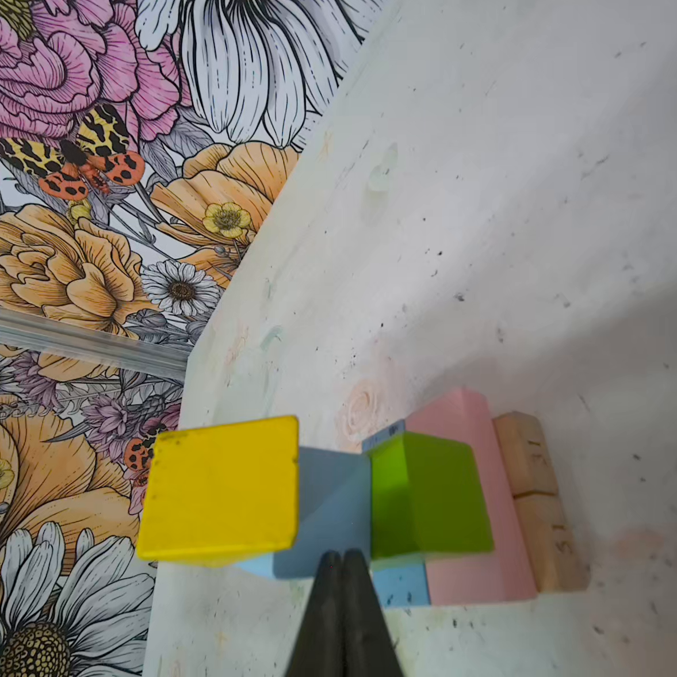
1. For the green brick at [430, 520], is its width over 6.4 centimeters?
no
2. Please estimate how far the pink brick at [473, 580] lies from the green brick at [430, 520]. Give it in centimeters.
2.9 centimeters
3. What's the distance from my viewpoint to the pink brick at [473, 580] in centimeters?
11.2 centimeters
